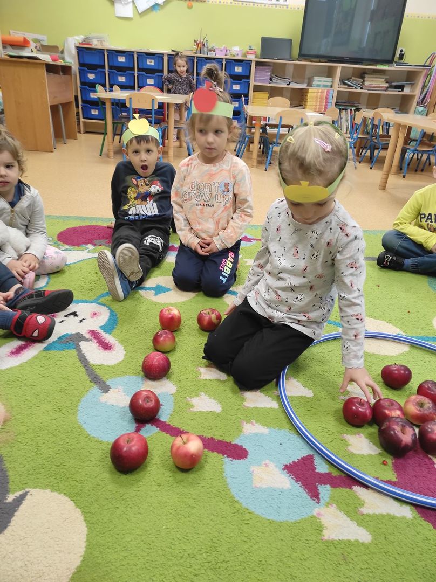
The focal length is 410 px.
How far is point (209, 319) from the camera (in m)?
1.715
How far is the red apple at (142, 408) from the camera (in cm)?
122.7
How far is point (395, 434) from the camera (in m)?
1.170
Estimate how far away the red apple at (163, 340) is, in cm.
156.2
